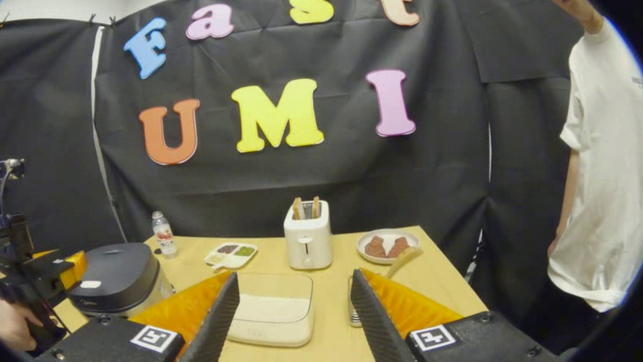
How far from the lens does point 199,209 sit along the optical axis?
0.974m

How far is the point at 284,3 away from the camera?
0.845 metres

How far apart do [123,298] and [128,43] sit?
1.197m

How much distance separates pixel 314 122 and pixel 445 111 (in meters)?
0.580

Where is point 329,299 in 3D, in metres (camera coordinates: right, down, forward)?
(0.027, 0.318, 0.527)

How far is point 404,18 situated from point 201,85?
1013mm

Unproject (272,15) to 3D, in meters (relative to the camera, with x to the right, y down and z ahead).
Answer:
(-0.188, -0.830, 0.851)

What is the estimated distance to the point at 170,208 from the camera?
94.5cm

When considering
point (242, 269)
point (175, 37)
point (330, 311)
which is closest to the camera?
point (330, 311)

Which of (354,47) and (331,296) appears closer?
(331,296)

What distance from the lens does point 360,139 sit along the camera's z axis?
3.170 ft

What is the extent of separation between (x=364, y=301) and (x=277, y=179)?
0.893 metres

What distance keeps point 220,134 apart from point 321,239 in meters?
0.637

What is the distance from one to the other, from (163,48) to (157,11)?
291 mm

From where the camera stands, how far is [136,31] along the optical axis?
0.712 meters

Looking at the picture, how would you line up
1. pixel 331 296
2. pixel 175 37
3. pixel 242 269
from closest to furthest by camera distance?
1. pixel 331 296
2. pixel 242 269
3. pixel 175 37

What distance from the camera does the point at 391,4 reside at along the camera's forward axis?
2.877 ft

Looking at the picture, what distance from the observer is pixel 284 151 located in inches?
38.52

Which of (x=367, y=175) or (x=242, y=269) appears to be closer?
(x=242, y=269)

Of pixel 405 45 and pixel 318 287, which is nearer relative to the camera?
pixel 318 287

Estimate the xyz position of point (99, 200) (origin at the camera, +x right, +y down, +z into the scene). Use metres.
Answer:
(-0.981, 0.106, 0.771)

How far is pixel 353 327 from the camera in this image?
420 millimetres

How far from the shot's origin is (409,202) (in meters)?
1.007
